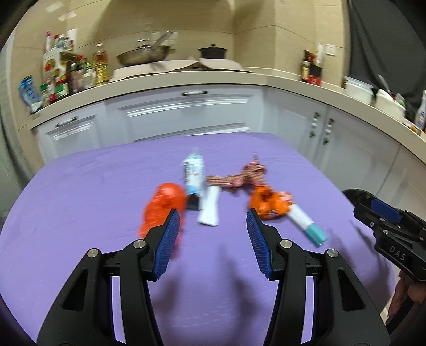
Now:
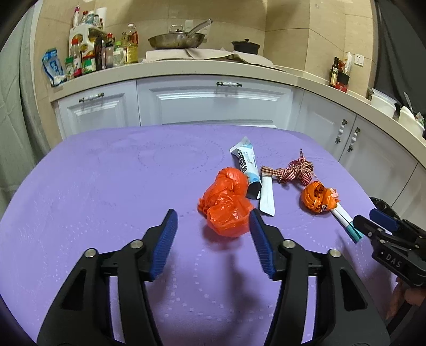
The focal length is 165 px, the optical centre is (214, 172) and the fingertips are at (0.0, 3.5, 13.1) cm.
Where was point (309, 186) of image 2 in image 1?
[255, 192]
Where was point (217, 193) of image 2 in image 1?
[152, 208]
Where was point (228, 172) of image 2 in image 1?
[163, 187]
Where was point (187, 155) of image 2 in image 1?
[143, 172]
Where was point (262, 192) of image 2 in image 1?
[205, 202]
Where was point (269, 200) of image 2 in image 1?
[211, 210]
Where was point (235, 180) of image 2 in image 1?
[169, 195]
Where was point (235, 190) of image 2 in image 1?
[170, 203]
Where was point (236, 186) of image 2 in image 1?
[172, 200]
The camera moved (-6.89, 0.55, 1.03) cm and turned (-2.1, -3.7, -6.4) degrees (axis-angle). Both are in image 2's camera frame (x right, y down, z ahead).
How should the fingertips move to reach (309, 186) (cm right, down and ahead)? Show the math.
Match in image 1: (255, 192)
Lens distortion: too large to triangulate
Depth by eye ≈ 20.3 cm
Right of the camera ≈ 13.4 cm
Down from the camera ≈ 2.0 cm
Offset = (right, down, depth) − fingertips = (13.4, 2.0, 20.3) − (0.0, 3.5, 13.1) = (13.4, -1.5, 7.2) cm
Is that point where the fingertips would close? no
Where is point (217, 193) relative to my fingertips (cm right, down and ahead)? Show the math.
Match in image 1: (152, 208)
Lens distortion: too large to triangulate
Depth by eye ≈ 17.4 cm
Right of the camera = (x − centre x) × depth ÷ focal length = (217 − 214) × 17.4 ÷ 165 = 0.3 cm
Down from the camera = (y − centre y) × depth ÷ focal length = (193 − 172) × 17.4 ÷ 165 = 2.2 cm
Offset = (right, down, depth) − fingertips = (0.3, 2.2, 17.4) − (0.0, 3.5, 13.1) = (0.3, -1.3, 4.3) cm
Is that point where the fingertips would close? no
